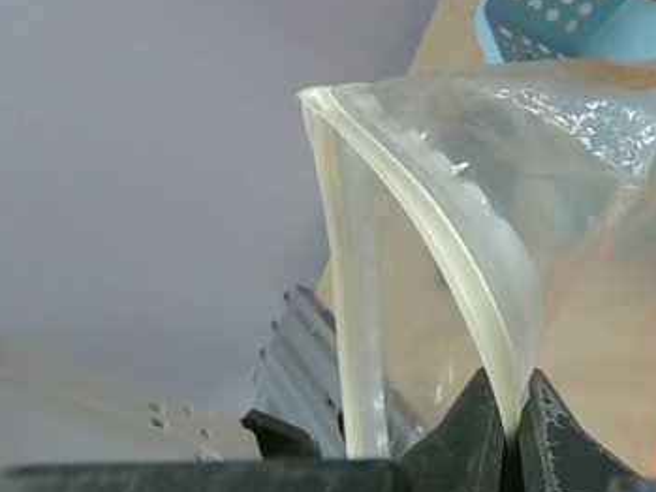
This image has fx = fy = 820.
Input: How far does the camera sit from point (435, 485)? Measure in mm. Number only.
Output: 87
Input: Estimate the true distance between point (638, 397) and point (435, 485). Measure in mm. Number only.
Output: 81
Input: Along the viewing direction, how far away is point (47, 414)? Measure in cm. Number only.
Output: 39.1
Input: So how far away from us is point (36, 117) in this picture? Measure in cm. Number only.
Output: 66.5
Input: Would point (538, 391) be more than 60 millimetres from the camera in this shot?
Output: yes
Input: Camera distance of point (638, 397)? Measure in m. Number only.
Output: 0.152
